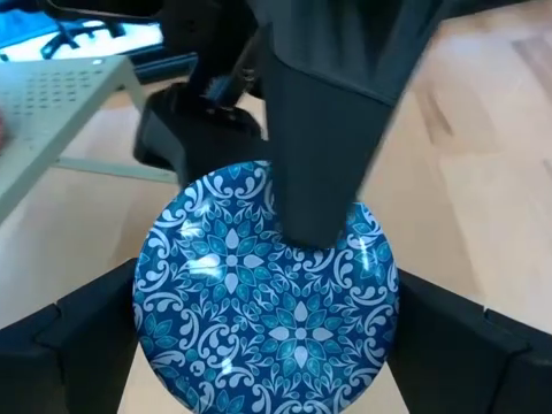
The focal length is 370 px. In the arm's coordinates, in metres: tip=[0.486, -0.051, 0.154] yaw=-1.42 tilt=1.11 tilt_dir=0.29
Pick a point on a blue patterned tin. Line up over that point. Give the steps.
Blue patterned tin: pixel (266, 286)
Spot straight below the gripper: (255, 275)
Offset right in the picture: about 0.006 m
Offset up in the picture: about -0.014 m
Picture right, in the arm's axes = (cos(yaw), sin(yaw)) = (cos(-1.42), sin(-1.42)) = (0.150, -0.989)
Picture up, in the arm's axes = (-sin(yaw), cos(yaw)) = (0.989, 0.150)
Move = offset right * picture right + offset up * picture up = 0.006 * (0.150, -0.989) + (-0.014) * (0.989, 0.150) = (-0.013, -0.008) m
Target = tip + move = (0.486, -0.051) + (-0.013, -0.008) = (0.473, -0.059) m
Distance to move = sqrt((-0.013)^2 + (-0.008)^2) = 0.015 m
Lined up before the move (within 0.02 m)? 0.015 < 0.02, so yes
